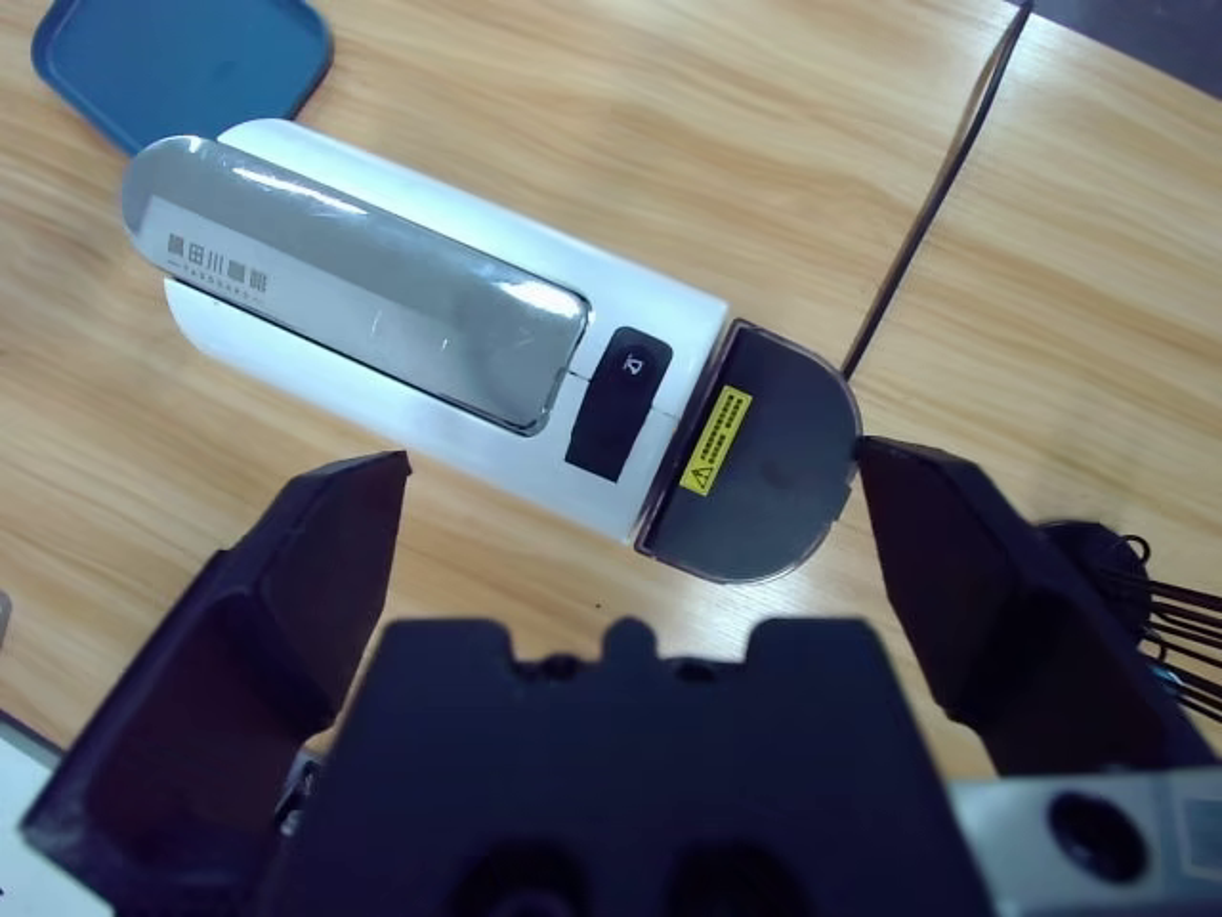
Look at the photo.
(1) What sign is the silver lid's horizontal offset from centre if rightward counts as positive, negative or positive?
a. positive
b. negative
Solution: b
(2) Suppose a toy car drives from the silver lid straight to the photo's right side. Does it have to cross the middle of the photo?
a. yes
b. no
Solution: a
